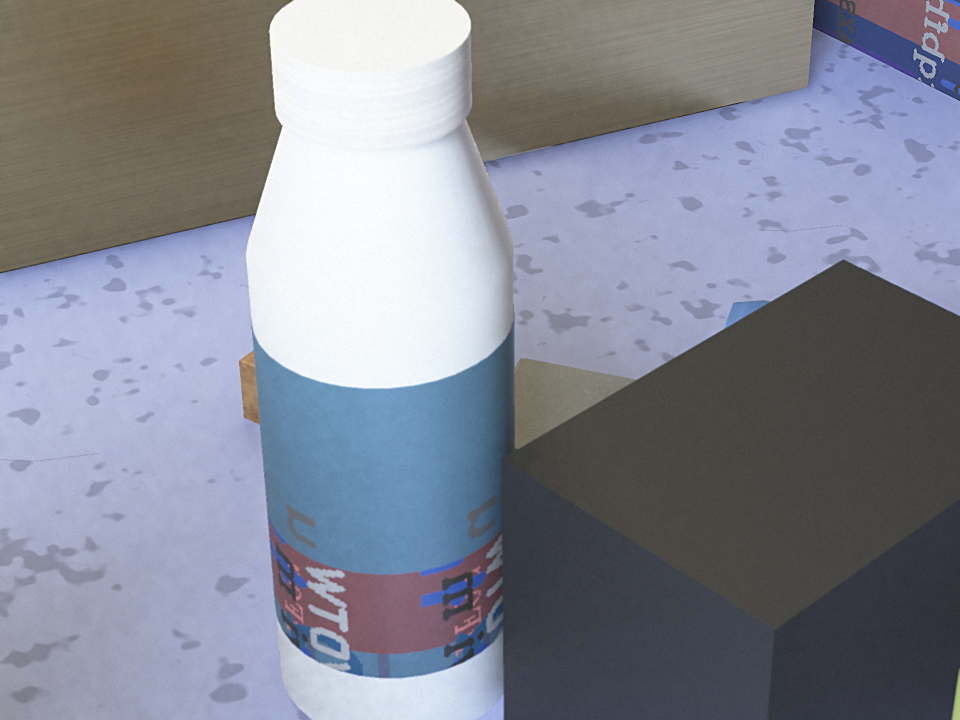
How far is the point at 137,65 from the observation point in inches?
19.69

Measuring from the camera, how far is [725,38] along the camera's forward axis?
0.563 m

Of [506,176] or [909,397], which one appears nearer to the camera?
[909,397]

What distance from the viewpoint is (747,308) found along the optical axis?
477 millimetres

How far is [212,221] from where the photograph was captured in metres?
0.529

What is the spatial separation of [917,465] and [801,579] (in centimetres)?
3.5

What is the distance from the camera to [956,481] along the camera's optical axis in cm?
35.3

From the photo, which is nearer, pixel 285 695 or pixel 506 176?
pixel 285 695

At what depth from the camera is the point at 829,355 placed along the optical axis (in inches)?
15.04

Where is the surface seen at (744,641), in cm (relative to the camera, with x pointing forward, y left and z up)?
(33.2, -3.9, -4.1)

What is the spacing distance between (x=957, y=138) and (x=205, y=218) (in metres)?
0.188

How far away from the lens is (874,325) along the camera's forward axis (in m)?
0.389

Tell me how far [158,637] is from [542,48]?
19.3 centimetres

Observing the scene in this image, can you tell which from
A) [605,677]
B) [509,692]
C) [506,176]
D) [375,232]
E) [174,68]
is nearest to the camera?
[375,232]

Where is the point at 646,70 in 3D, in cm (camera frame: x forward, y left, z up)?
(55.8, -4.1, 7.2)

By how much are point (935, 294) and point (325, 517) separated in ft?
0.634

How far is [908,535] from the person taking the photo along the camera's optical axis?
34.3cm

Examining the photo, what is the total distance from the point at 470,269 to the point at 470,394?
22mm

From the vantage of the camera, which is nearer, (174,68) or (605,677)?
(605,677)

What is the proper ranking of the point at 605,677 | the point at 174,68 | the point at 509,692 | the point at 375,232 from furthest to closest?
the point at 174,68, the point at 509,692, the point at 605,677, the point at 375,232

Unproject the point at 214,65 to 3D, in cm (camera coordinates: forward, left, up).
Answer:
(50.8, 6.0, 6.6)

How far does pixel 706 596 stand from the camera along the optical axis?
0.334m

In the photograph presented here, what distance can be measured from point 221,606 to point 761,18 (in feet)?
0.745
